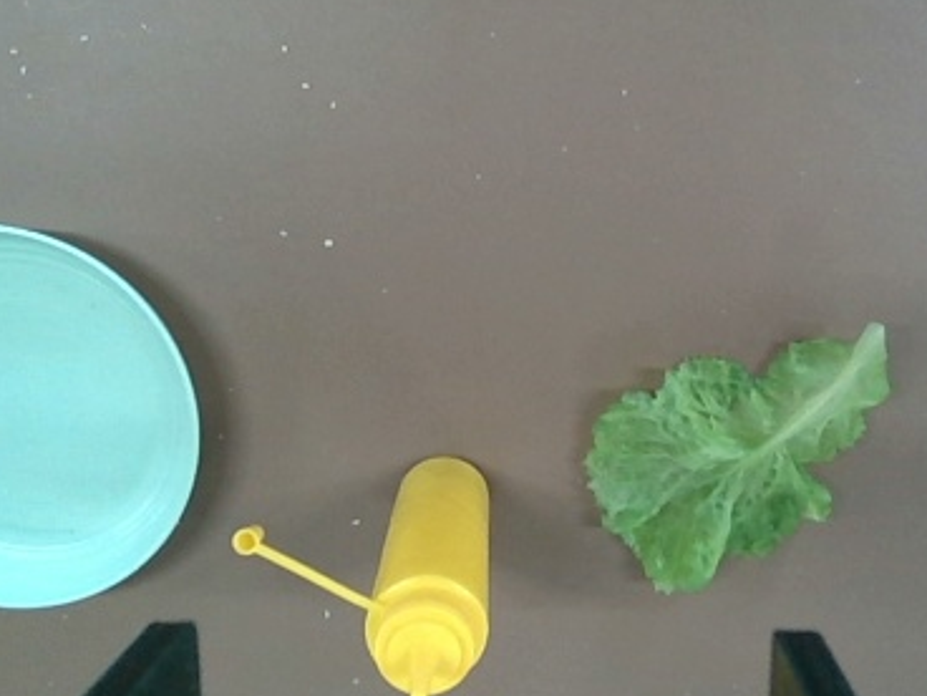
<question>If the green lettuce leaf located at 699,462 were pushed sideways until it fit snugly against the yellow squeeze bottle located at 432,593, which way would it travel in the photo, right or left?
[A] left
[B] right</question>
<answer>A</answer>
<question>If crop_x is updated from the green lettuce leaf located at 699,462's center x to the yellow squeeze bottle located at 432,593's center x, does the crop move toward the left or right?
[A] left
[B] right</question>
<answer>A</answer>
